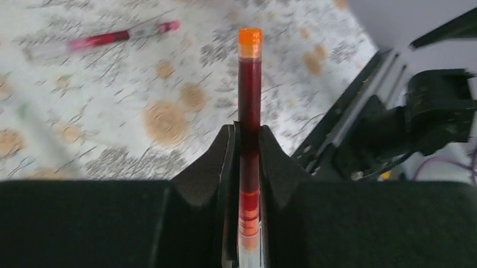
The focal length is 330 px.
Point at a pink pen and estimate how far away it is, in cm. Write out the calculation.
Location: (139, 32)
Edge pixels: (26, 55), (179, 25)
Size in pixels = sqrt((179 - 26)^2 + (55 - 25)^2) = 156 px
Real size ≈ 14.1 cm
Depth = focal length * real size / size in pixels = 330 * 14.1 / 156 = 29.8 cm
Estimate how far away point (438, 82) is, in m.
0.39
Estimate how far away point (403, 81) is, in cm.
67.4
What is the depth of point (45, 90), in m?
0.24
